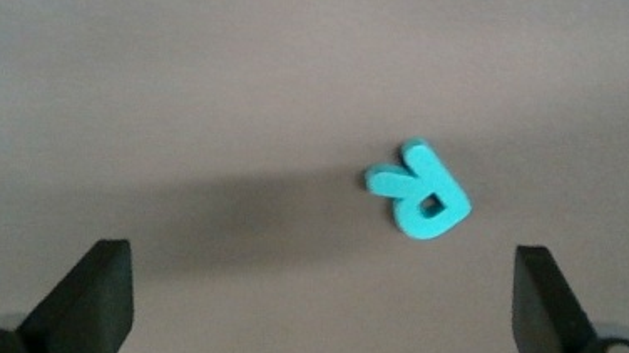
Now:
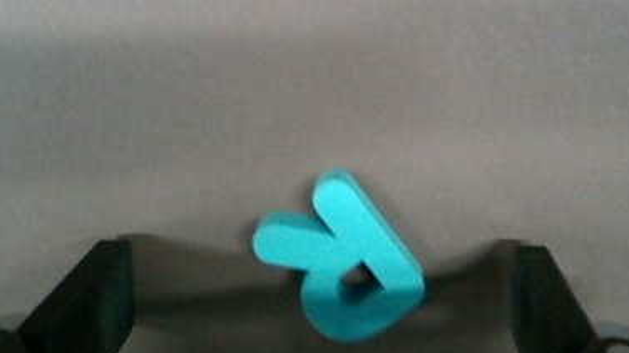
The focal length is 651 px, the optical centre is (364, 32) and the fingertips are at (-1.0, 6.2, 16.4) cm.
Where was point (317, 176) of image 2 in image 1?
[402, 141]
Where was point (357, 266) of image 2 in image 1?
[430, 196]
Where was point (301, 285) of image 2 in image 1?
[396, 206]
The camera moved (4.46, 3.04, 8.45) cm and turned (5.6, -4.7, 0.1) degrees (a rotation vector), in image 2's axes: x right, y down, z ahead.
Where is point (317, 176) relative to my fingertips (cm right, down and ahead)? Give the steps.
Match in image 1: (402, 141)
Lens distortion: small
With the camera's turn undone = (402, 141) rotated by (-5.6, 4.7, -0.1) degrees = (458, 209)
Parallax in x = 458 - 317 = 141 px
Pixels from centre = 458 - 364 = 94 px
Depth = (focal length · move right - pixels from centre · move ahead) / parallax = (651 · 4.46 - 94 · 8.45) / 141 = (2903.46 - 794.3) / 141 = 2109.16 / 141 = 15.0 cm
Right of the camera = (x - centre x) · depth / focal length = (317 - 364) · 15.0 / 651 = -1.1 cm
Down from the camera = (y - centre y) · depth / focal length = (176 - 32) · 15.0 / 651 = 3.3 cm
From the fingertips = (right, down, depth) - fingertips = (-1.1, 3.3, 15.0) - (-1.0, 6.2, 16.4) = (-0.1, -2.9, -1.4) cm
Between the fingers? no
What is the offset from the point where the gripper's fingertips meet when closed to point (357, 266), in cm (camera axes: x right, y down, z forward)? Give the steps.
Match in image 1: (430, 196)
Lens distortion: small
With the camera's turn undone = (430, 196) rotated by (-5.6, 4.7, -0.1) degrees = (488, 268)
Parallax in x = 488 - 357 = 131 px
Pixels from centre = 488 - 364 = 124 px
Depth = (focal length · move right - pixels from centre · move ahead) / parallax = (651 · 4.46 - 124 · 8.45) / 131 = (2903.46 - 1047.8) / 131 = 1855.66 / 131 = 14.2 cm
Right of the camera = (x - centre x) · depth / focal length = (357 - 364) · 14.2 / 651 = -0.2 cm
Down from the camera = (y - centre y) · depth / focal length = (266 - 32) · 14.2 / 651 = 5.1 cm
From the fingertips = (right, down, depth) - fingertips = (-0.2, 5.1, 14.2) - (-1.0, 6.2, 16.4) = (0.8, -1.1, -2.2) cm
Between the fingers? maybe
